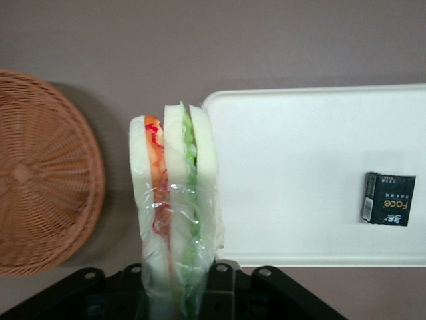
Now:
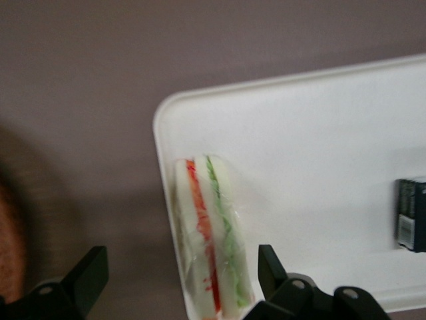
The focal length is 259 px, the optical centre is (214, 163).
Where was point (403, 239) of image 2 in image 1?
[365, 214]
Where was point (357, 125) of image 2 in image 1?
[344, 129]
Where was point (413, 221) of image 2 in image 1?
[372, 201]
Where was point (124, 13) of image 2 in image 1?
[190, 31]
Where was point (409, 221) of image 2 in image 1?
[370, 201]
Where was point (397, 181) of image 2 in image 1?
[367, 173]
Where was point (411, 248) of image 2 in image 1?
[369, 220]
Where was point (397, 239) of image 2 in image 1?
[362, 214]
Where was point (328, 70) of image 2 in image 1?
[328, 87]
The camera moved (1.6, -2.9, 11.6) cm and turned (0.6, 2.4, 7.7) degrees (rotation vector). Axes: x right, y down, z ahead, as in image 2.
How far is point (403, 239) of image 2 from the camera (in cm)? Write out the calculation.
Same point in image 1: (365, 214)
Lens distortion: small
Without the rotation = (365, 214) rotated by (-0.6, -2.4, -7.7) degrees = (357, 196)
Shift in x = 357 - 403 = -46 px
Pixels from centre = 357 - 214 = 143 px
Depth = (focal length * move right - pixels from centre * move ahead) / shift = (259 * 1.6 - 143 * 11.6) / (-46) = (414.4 - 1658.8) / (-46) = -1244.4 / (-46) = 27.1 cm
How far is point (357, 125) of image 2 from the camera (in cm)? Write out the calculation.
Same point in image 1: (344, 129)
Lens distortion: small
Without the rotation = (344, 129) rotated by (-0.6, -2.4, -7.7) degrees = (325, 116)
Shift in x = 325 - 357 = -32 px
Pixels from centre = 325 - 214 = 111 px
Depth = (focal length * move right - pixels from centre * move ahead) / shift = (259 * 1.6 - 111 * 11.6) / (-32) = (414.4 - 1287.6) / (-32) = -873.2 / (-32) = 27.3 cm
